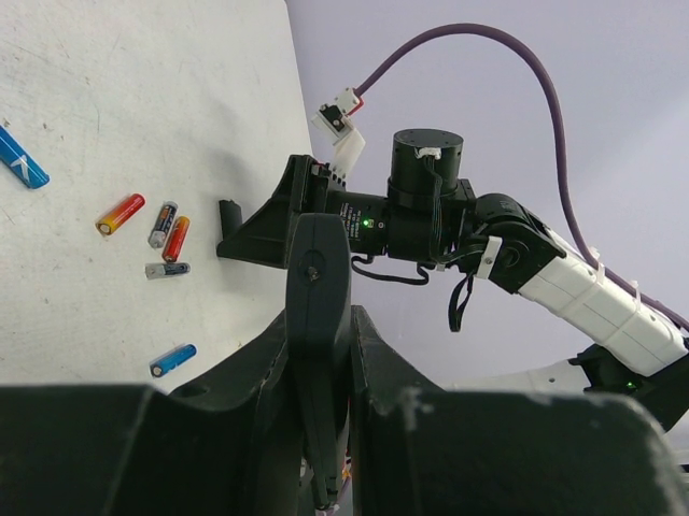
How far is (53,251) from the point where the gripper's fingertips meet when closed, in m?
0.175

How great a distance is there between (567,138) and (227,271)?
2.153 ft

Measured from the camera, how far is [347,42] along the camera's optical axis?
2.759 feet

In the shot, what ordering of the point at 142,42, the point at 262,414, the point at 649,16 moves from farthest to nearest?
the point at 649,16, the point at 142,42, the point at 262,414

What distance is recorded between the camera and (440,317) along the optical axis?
81.9 centimetres

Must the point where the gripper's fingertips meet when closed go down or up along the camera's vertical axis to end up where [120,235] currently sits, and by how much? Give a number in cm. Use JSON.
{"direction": "up", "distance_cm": 3.5}

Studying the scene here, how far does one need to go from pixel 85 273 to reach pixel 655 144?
0.859 meters

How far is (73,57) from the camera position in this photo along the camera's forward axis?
10.55 inches

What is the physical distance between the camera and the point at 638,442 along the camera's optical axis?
32 millimetres

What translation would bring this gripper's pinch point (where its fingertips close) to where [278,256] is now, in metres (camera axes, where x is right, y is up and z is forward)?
(-0.053, 0.023, 0.238)

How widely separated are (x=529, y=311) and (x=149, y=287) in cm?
68.8

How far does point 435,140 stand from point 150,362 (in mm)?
270

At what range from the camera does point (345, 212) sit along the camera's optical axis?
38.0 cm

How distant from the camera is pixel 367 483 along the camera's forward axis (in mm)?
64

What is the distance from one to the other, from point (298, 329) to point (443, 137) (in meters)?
0.297

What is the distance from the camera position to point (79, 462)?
3.1 cm

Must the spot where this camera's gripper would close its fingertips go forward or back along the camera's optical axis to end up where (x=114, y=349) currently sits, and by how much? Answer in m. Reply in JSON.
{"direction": "forward", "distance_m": 0.111}

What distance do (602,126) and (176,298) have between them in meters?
0.762

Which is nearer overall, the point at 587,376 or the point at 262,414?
the point at 262,414

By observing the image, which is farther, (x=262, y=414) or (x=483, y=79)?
(x=483, y=79)

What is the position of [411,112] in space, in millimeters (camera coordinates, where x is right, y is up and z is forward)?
(134, 291, 815)

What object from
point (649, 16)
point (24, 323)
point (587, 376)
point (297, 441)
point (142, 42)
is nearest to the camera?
point (297, 441)

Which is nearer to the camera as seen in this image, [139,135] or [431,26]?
[139,135]

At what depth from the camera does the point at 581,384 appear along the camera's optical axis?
1.479 ft

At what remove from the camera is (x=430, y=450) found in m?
0.032

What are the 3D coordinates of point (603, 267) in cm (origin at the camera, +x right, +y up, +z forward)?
(24.2, -0.4, 38.9)

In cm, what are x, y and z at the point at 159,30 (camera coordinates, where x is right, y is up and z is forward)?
(-16.2, 20.6, 37.1)
